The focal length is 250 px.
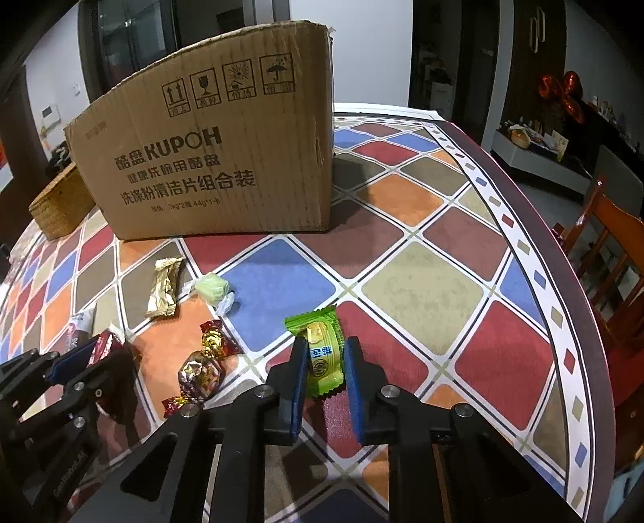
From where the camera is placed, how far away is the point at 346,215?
0.205m

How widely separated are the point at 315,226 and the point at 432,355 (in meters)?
0.122

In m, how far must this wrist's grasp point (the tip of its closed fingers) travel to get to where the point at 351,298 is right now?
0.037

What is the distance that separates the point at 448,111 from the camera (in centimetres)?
248.4

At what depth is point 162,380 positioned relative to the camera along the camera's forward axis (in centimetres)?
12.0

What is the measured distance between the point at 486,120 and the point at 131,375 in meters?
2.927

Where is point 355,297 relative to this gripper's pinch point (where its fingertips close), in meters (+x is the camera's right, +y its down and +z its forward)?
(0.017, -0.024, 0.026)

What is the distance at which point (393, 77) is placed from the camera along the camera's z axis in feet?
3.049

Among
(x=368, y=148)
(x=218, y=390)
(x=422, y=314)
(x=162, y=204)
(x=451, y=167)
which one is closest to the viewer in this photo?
(x=218, y=390)

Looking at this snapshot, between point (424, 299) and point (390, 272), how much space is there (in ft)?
0.099

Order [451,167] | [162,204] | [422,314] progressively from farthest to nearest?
[451,167], [162,204], [422,314]

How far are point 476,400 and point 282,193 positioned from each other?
0.582 feet

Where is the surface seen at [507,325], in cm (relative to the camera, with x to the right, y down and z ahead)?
(12.3, 3.3, 13.3)

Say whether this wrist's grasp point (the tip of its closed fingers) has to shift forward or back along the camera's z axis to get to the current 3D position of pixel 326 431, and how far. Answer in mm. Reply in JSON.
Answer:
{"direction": "back", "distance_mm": 24}

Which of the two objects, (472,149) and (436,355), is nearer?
(436,355)

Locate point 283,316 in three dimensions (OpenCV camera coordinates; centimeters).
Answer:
(-2.6, 2.4, 14.8)

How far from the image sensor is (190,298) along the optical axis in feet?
0.519

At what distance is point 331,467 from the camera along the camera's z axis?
0.308 ft

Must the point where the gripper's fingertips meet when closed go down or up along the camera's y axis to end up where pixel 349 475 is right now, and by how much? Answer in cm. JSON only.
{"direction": "down", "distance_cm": 5.8}

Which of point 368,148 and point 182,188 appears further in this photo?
point 368,148

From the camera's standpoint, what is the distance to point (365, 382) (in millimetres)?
86

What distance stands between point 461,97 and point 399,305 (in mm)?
3445

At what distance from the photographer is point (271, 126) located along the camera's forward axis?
12.1 centimetres

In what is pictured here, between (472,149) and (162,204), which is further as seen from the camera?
(472,149)

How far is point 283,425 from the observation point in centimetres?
6.6

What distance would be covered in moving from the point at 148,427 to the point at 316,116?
20.7 cm

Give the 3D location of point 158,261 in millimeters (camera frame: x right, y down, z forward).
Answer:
(-141, -13, 175)
